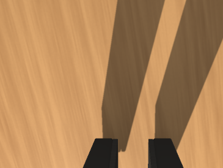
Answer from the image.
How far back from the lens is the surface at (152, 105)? 0.106 m
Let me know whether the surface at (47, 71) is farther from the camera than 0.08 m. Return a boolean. true
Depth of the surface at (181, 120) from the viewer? 0.107 m
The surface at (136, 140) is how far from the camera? 0.111 m
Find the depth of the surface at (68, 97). 0.108 m
